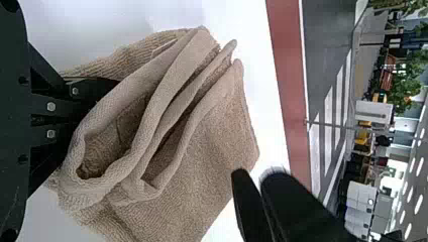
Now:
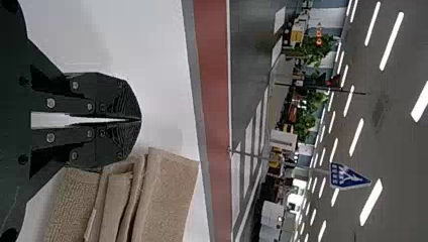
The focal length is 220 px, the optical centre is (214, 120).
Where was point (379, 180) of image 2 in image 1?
out of view
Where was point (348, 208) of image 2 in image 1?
out of view
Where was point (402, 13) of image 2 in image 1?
out of view
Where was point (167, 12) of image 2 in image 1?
out of view
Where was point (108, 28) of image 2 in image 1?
out of view
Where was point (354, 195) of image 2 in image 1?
out of view
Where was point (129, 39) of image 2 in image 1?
out of view
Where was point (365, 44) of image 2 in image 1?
out of view
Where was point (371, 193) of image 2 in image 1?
out of view
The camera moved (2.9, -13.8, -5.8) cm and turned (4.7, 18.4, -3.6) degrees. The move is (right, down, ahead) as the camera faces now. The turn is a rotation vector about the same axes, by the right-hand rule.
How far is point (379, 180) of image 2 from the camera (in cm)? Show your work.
Same point in image 1: out of view, so can't triangulate
Estimated depth ≈ 428.5 cm
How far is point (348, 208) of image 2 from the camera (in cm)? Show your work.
Same point in image 1: out of view, so can't triangulate
Estimated depth ≈ 568.9 cm
